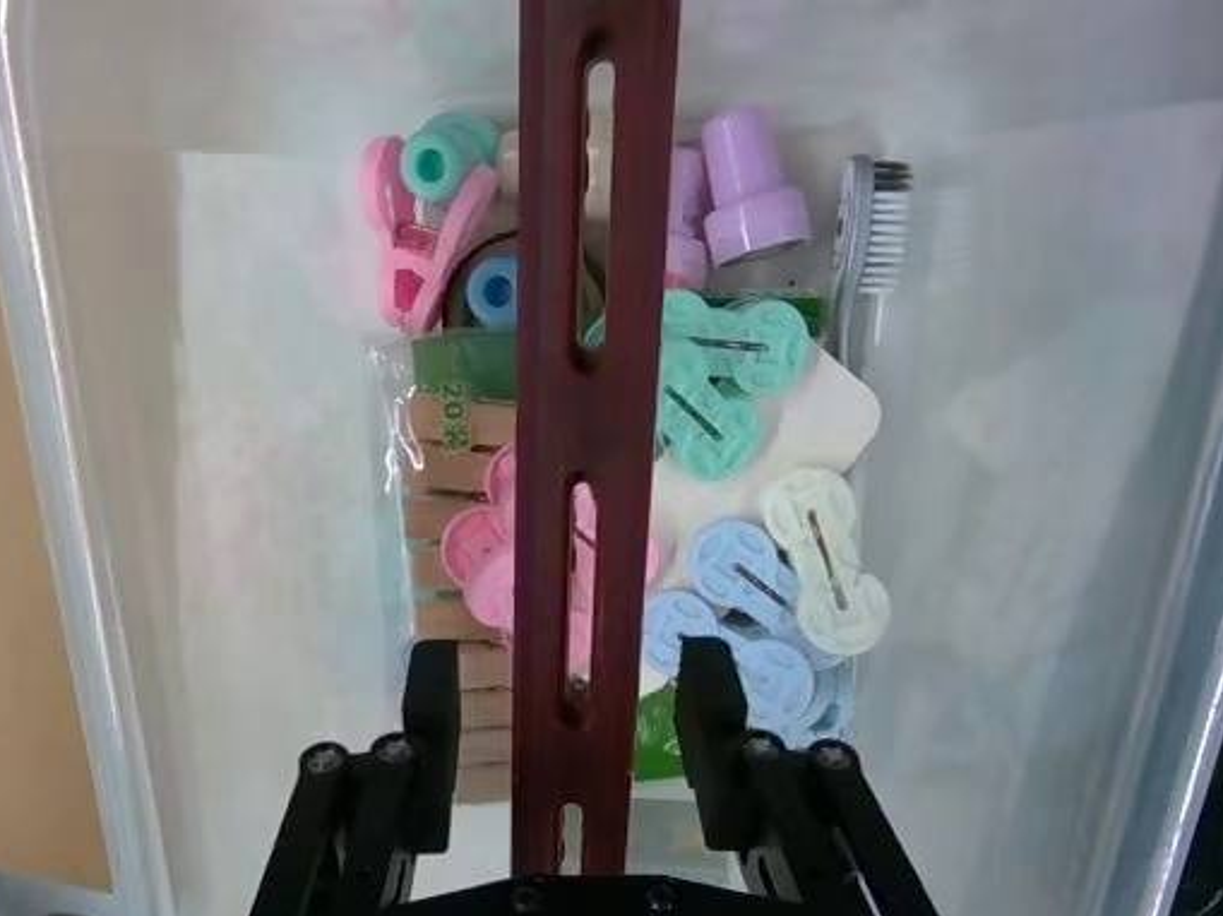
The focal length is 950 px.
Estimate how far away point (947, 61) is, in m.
0.24
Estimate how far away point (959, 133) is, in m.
0.25
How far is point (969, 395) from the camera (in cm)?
26.4
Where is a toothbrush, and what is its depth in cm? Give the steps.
Pixel: (875, 186)
Edge pixels: (832, 260), (899, 270)
Apparent size = √((899 - 832)² + (270 - 260)²) = 68 px
Real size ≈ 1.9 cm
Distance = focal length · real size / apparent size = 950 · 1.9 / 68 = 26.5 cm
